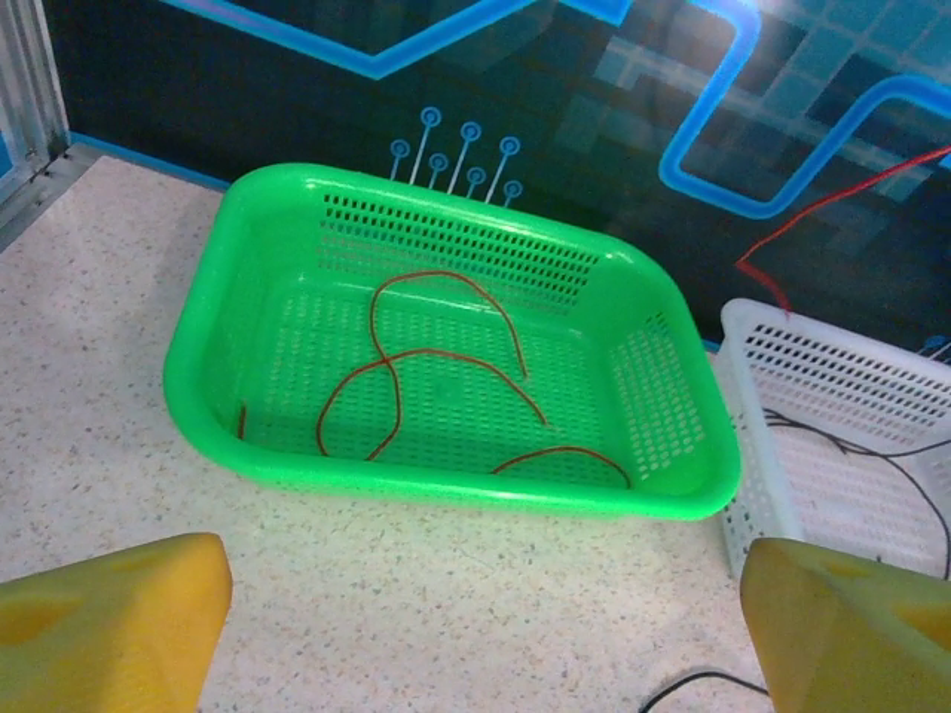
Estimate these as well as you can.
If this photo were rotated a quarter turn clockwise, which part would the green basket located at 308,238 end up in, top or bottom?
Top
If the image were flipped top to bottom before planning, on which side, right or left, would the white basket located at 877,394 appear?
Right
